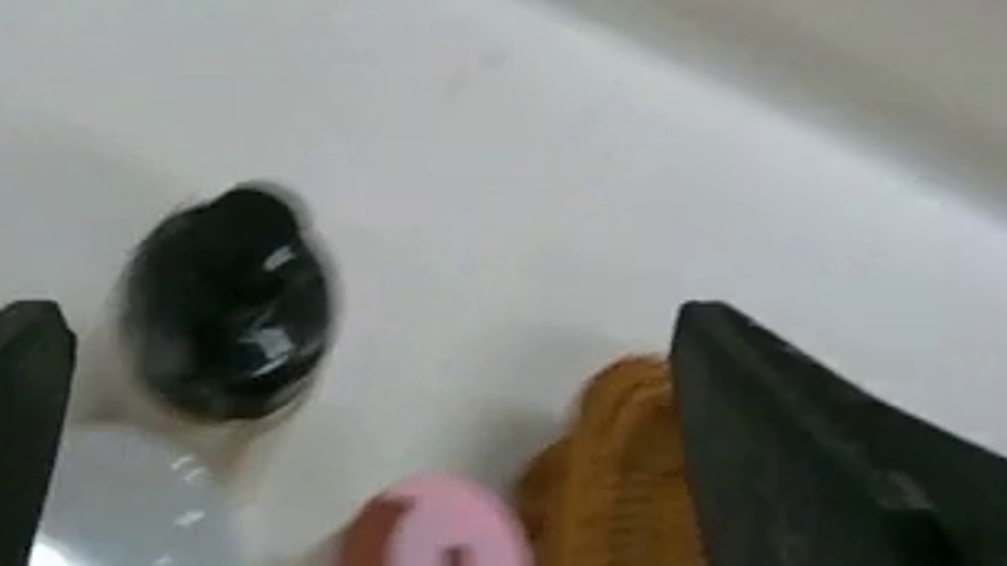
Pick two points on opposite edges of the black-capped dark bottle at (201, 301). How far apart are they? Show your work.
Real span: about 5.7 cm
Endpoints: (131, 257), (315, 373)
Span in pixels = sqrt((315 - 131)^2 + (373 - 257)^2) = 218 px
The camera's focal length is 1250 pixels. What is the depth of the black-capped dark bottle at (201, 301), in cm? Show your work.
Distance from the camera = focal length * real span / span in pixels = 1250 * 5.7 / 218 = 32.7 cm
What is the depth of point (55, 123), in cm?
47.1
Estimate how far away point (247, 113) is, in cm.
50.1
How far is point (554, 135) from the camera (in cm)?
54.4
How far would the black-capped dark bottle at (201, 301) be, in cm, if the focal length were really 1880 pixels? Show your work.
Distance from the camera = focal length * real span / span in pixels = 1880 * 5.7 / 218 = 49.2 cm
